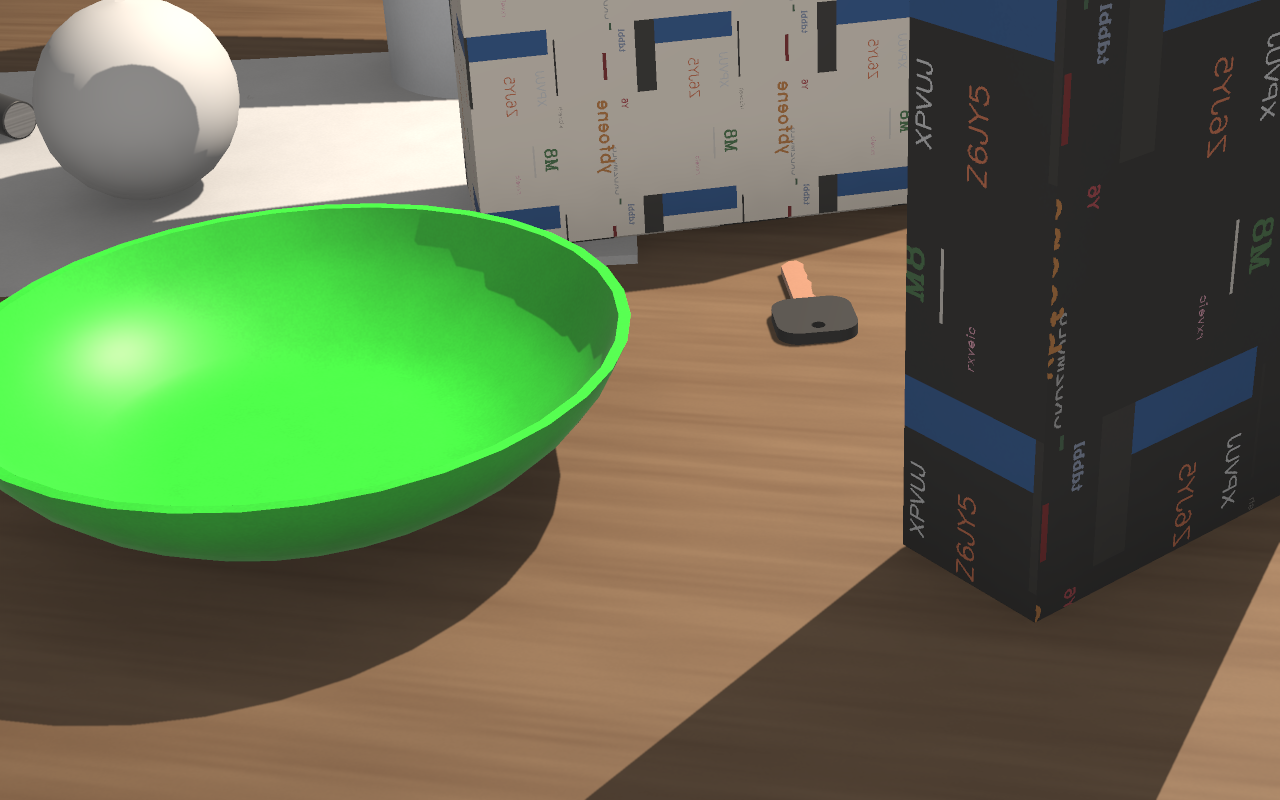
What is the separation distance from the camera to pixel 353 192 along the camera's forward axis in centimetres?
66.7

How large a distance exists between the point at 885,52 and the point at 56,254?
0.881 ft

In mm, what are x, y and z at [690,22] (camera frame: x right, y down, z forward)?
(15, -112, 593)

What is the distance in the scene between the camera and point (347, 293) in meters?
0.559

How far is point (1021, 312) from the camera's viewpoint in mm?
402

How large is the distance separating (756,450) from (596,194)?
0.456 ft

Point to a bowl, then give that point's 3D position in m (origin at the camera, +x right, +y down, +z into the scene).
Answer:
(299, 377), at (-0.093, -0.006, 0.545)

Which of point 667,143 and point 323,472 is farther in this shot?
point 667,143

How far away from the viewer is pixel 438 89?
74.6cm

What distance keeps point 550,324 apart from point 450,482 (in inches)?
4.11

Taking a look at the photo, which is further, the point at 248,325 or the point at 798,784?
the point at 248,325

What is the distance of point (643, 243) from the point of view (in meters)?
0.624

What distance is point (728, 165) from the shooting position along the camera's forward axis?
0.616 m

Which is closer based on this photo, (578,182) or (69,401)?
(69,401)

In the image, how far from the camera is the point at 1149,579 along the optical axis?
444 millimetres

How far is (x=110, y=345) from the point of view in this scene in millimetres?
534

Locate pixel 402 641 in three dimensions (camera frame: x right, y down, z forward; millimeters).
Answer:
(-52, 53, 438)

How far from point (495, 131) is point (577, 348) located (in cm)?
11.3
